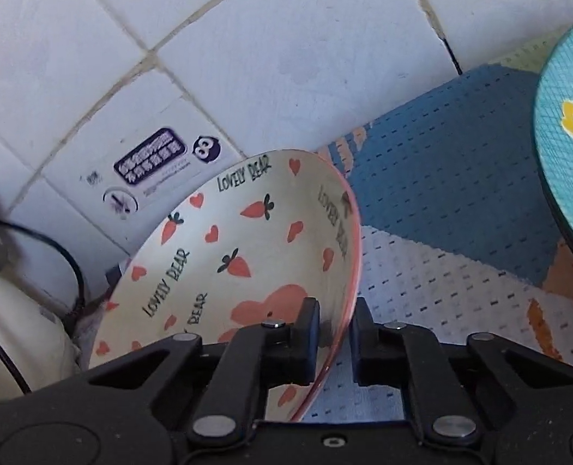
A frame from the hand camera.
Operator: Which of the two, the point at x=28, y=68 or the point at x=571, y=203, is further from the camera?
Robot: the point at x=28, y=68
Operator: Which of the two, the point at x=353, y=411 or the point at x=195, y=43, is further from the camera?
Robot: the point at x=195, y=43
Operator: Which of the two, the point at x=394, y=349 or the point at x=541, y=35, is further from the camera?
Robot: the point at x=541, y=35
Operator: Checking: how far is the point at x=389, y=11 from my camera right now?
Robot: 19.9 centimeters
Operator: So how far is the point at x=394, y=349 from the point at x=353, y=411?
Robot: 6.5 centimeters
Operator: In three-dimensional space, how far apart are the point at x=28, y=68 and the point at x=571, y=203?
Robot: 30.9 centimeters
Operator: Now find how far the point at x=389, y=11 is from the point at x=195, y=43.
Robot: 11.4 centimeters
